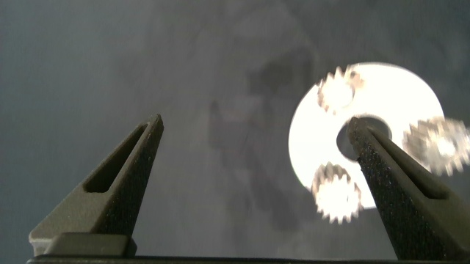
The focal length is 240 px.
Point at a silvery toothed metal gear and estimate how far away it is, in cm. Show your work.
Location: (335, 189)
Edge pixels: (328, 163), (344, 219)
Span in the image = sqrt((344 - 328)^2 + (219 - 163)^2) = 58 px
Physical span: about 5.1 cm
Depth = focal length * physical span / span in the image = 240 * 5.1 / 58 = 21.1 cm
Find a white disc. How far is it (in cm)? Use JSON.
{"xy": [395, 98], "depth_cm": 21.0}
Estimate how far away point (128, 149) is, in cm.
9.9
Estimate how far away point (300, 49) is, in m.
0.214
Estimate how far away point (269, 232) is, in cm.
26.8
